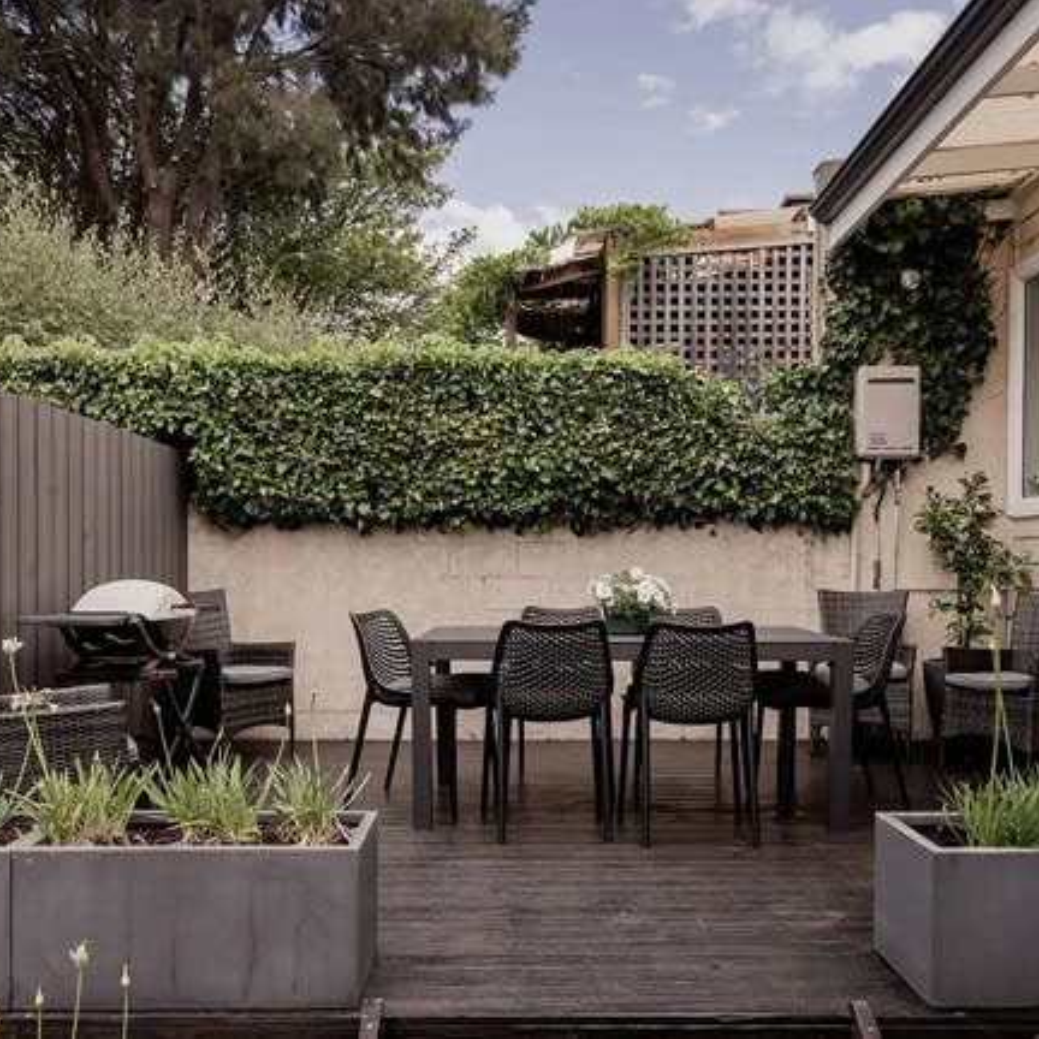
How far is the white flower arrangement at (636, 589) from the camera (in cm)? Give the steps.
Edges: (589, 592), (671, 592)
Real size ≈ 35.7 cm
Size in the image = 671 - 589 = 82 px
Focal length ≈ 1180 px
Depth = focal length * real size / size in the image = 1180 * 35.7 / 82 = 513.7 cm
